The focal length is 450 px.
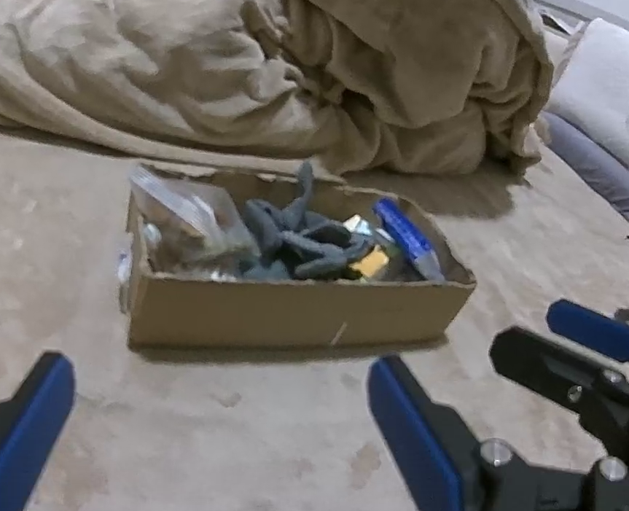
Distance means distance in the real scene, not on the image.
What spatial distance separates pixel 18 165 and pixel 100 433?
1.016 feet

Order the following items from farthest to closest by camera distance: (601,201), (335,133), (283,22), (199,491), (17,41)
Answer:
(601,201), (335,133), (283,22), (17,41), (199,491)

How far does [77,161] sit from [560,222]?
2.540 feet

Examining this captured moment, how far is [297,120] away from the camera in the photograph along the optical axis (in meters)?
0.51

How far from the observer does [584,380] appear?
0.13 m

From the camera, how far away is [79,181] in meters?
0.39

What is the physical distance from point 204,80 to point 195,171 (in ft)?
0.33

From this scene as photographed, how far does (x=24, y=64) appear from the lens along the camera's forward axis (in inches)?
15.31

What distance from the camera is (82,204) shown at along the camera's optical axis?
35.9 cm

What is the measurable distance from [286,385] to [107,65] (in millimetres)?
368

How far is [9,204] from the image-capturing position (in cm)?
32.6

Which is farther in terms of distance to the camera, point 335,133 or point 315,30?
point 335,133

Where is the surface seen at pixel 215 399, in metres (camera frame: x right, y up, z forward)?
(-0.058, -0.089, 0.260)

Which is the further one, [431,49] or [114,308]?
[431,49]

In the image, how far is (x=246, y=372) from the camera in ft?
0.93

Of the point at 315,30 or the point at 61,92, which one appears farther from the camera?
the point at 315,30

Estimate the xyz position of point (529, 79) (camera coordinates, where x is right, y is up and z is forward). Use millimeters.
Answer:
(326, 246, 565)

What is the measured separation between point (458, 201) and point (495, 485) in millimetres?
605

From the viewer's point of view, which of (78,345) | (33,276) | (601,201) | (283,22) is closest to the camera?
(78,345)

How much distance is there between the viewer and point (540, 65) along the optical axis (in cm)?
53.8

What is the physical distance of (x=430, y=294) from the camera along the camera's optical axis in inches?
12.64

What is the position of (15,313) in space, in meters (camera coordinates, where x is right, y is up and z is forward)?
(-0.194, -0.040, 0.246)

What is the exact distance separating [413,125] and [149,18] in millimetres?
357
